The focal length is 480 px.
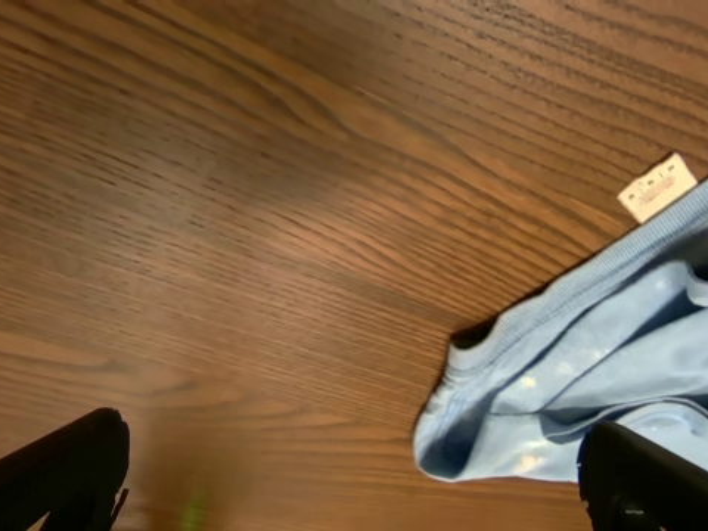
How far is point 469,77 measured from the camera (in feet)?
0.542

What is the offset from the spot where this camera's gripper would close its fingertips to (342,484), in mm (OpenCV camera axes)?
(-7, 109, 217)

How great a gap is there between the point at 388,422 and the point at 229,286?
0.427 feet

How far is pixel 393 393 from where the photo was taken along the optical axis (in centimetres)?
26.2

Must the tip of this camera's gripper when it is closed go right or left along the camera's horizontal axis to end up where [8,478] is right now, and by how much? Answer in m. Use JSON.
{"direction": "left", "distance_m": 0.047}

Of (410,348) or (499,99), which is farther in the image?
(410,348)

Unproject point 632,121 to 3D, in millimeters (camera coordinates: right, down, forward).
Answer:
(106, -55, 180)

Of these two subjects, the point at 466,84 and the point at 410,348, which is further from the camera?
the point at 410,348

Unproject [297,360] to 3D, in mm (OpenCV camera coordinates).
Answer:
(-28, 48, 240)

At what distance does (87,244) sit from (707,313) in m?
0.275

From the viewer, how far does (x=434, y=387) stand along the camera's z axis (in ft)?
0.860

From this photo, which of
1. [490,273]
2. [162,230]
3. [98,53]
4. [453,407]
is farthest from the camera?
[453,407]

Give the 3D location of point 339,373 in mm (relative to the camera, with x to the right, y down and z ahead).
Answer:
(-7, 56, 249)

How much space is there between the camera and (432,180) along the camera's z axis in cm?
18.8

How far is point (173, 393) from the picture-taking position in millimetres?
247

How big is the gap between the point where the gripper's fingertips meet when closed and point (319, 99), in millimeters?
116

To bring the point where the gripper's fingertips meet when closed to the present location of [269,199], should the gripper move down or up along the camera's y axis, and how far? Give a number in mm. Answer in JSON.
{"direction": "up", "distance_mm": 59}

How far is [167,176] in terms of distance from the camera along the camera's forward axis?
17.7cm

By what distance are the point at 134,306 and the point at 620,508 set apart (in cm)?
19.4

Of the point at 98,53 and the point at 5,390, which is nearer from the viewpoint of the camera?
the point at 98,53

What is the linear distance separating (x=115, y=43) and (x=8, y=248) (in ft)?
0.317

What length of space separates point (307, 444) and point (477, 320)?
12.8 centimetres

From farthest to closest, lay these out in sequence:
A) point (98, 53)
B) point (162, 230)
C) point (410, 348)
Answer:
point (410, 348) > point (162, 230) > point (98, 53)

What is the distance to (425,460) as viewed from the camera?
286 mm

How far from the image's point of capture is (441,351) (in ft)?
0.807

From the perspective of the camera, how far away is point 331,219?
19.4 centimetres

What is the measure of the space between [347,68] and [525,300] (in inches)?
5.42
